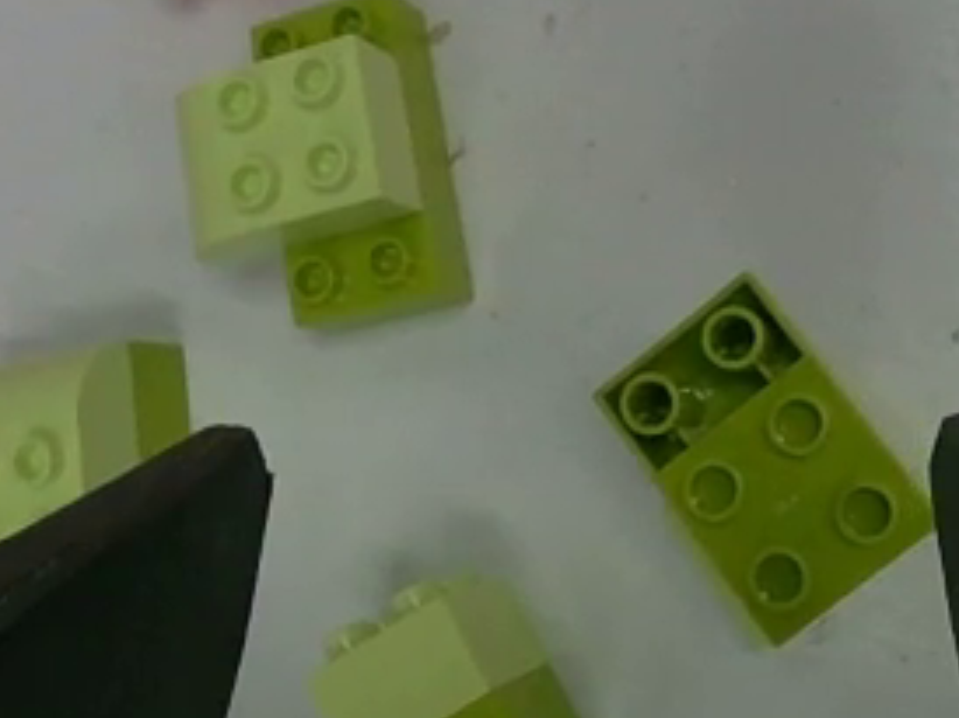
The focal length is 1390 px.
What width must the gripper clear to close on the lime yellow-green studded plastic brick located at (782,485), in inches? Maybe 1.2 in.
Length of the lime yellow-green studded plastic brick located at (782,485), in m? Roughly 0.047 m.
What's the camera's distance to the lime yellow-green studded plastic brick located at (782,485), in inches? 8.1 in or so.
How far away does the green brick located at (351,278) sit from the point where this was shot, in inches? 10.6 in, roughly.
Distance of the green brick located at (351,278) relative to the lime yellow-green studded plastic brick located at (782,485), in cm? 10.4 cm
